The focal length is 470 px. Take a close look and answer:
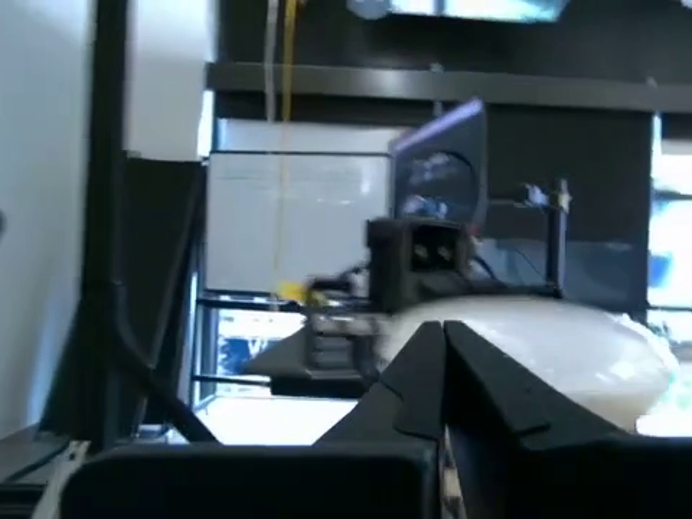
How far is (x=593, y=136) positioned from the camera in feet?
9.96

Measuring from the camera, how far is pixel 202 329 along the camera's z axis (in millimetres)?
3003

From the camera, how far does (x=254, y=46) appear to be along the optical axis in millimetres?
3250

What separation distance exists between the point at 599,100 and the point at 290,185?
2.15 m

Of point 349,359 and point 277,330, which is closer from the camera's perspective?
point 349,359

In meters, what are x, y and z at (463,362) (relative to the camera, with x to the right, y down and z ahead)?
(0.021, 0.018, 0.081)

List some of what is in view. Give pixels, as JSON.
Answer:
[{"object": "globe", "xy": [544, 353]}]

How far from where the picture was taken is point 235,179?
9.550ft

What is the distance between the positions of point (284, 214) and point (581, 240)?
2001 millimetres

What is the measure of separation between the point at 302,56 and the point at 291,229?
1.29 metres

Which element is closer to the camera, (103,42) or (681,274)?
(103,42)

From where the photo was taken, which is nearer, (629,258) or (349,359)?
(349,359)

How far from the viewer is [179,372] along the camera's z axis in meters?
2.87

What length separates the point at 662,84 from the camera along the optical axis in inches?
115.88

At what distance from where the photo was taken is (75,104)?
291.9 centimetres

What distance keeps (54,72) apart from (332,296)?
3.13m

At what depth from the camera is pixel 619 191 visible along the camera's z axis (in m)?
3.02

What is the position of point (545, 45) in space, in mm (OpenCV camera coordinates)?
(1373, -1474, 3066)
